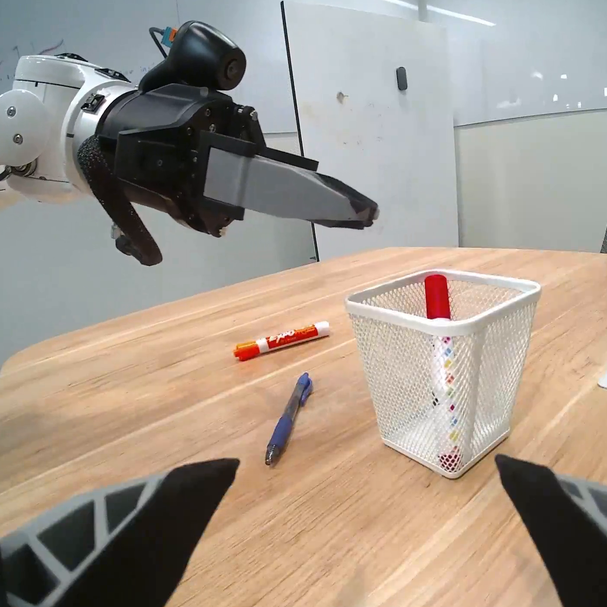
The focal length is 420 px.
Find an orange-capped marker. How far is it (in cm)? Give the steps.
Pixel: (318, 329)
Edges: (234, 354), (329, 327)
Size in pixels = sqrt((329 - 234)**2 + (354 - 327)**2) = 99 px
Actual size ~ 11.9 cm
Depth = focal length * actual size / size in pixels = 420 * 11.9 / 99 = 50.5 cm
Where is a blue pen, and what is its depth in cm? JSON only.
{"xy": [303, 389], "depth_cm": 38.5}
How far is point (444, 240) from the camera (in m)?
2.852
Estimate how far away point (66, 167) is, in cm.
24.3
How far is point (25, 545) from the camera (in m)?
0.060
